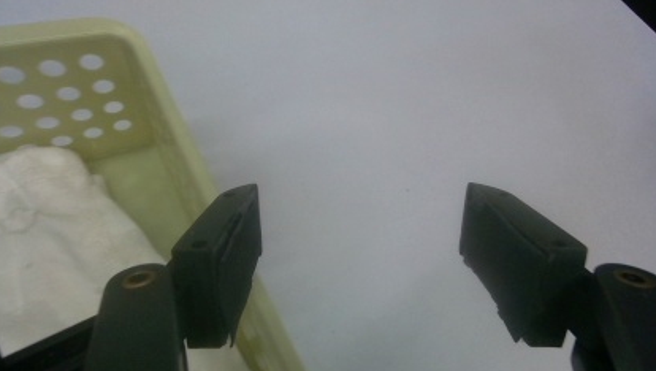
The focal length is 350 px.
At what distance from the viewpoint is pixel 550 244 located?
69 millimetres

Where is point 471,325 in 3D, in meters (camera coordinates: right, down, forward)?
(0.095, 0.093, 0.225)

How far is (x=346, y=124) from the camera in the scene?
0.881 feet

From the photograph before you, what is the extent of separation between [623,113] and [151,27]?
47.4 centimetres

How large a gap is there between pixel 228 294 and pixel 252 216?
2.4 centimetres

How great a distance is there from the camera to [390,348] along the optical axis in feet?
0.68

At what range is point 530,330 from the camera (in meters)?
0.07

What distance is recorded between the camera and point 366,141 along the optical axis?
0.27 metres

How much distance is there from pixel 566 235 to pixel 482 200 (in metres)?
0.02

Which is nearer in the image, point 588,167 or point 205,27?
point 205,27

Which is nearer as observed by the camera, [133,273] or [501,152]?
[133,273]

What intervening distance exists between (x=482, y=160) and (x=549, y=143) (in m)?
0.09

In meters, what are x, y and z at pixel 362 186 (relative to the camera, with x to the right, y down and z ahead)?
(0.024, 0.001, 0.248)

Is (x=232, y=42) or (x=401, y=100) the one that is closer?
(x=232, y=42)

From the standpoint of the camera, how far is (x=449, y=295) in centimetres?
23.0

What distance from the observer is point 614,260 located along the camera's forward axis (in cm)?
28.3

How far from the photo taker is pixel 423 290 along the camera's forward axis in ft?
0.74

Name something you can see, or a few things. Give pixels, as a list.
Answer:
- basket (162, 167)
